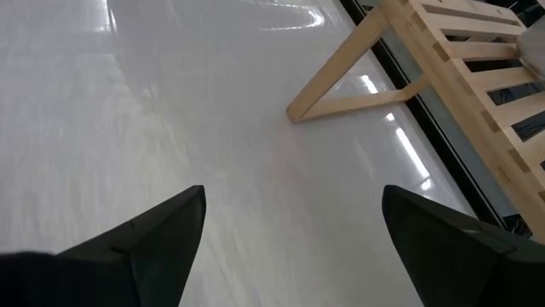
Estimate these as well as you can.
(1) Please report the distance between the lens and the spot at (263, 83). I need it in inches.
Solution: It's roughly 13.1 inches from the lens.
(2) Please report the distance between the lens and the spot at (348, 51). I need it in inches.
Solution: It's roughly 9.5 inches from the lens.
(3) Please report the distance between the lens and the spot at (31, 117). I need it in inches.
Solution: It's roughly 8.3 inches from the lens.
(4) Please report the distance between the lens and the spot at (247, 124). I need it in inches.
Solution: It's roughly 11.6 inches from the lens.
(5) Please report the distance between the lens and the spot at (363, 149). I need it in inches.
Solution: It's roughly 14.1 inches from the lens.
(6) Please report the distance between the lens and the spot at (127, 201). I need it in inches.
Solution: It's roughly 8.4 inches from the lens.
